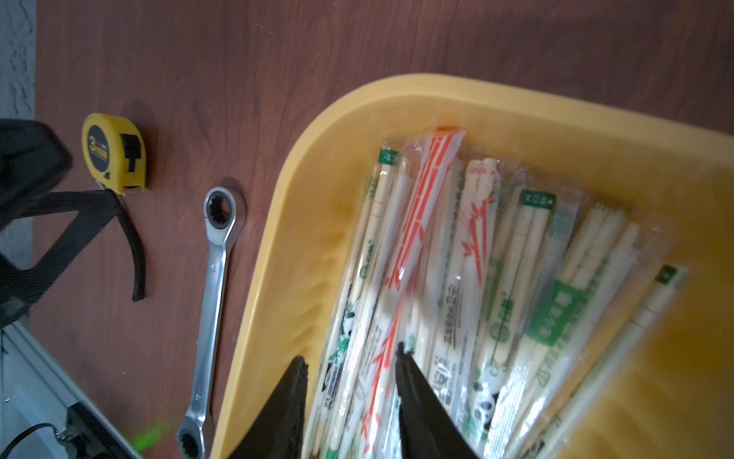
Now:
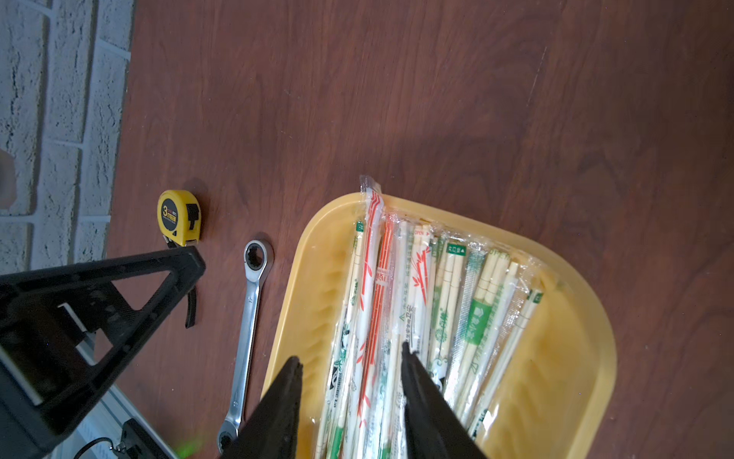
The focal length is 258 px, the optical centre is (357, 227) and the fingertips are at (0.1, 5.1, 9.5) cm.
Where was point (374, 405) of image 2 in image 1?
[387, 424]
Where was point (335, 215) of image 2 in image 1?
[340, 131]
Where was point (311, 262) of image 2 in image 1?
[299, 211]
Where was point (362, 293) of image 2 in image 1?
[378, 262]
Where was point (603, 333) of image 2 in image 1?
out of view
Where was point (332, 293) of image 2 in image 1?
[331, 262]
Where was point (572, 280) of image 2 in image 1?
out of view
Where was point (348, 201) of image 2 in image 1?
[364, 99]
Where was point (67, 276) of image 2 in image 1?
out of view
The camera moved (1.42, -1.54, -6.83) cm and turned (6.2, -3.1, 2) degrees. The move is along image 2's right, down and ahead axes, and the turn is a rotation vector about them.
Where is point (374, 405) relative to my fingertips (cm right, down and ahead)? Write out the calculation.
In image 1: (387, 424)
Lens distortion: small
Corrected for the turn = (387, 424) rotated by (-6.2, 3.1, -2) degrees = (413, 473)
Shift in y = 473 − 405 = 68 px
Pixels from centre = 473 − 227 = 246 px
Depth = (focal length × move down − pixels from centre × move ahead) ÷ shift = (258 × (-1.54) − 246 × (-6.83)) ÷ 68 = (-397.32 − (-1680.18)) ÷ 68 = 1282.86 ÷ 68 = 18.9 cm
Right of the camera ≈ 1.3 cm
Down from the camera ≈ 12.3 cm
Offset = (right, down, depth) − fingertips = (1.3, 12.3, 18.9) − (0.1, 5.1, 9.5) = (1.2, 7.2, 9.4) cm
Would closing now pinch that exact spot? no
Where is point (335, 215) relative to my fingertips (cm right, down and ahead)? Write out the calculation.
In image 1: (340, 131)
Lens distortion: small
Corrected for the turn = (340, 131) rotated by (-6.2, 3.1, -2) degrees = (352, 162)
Shift in y = 162 − 215 = -53 px
Pixels from centre = 162 − 227 = -65 px
Depth = (focal length × move down − pixels from centre × move ahead) ÷ shift = (258 × (-1.54) − (-65) × (-6.83)) ÷ (-53) = (-397.32 − 443.95) ÷ (-53) = -841.27 ÷ (-53) = 15.9 cm
Right of the camera = (x − centre x) × depth ÷ focal length = (335 − 357) × 15.9 ÷ 258 = -1.4 cm
Down from the camera = (y − centre y) × depth ÷ focal length = (215 − 227) × 15.9 ÷ 258 = -0.7 cm
Offset = (right, down, depth) − fingertips = (-1.4, -0.7, 15.9) − (0.1, 5.1, 9.5) = (-1.5, -5.8, 6.4) cm
Would closing now pinch that exact spot? no
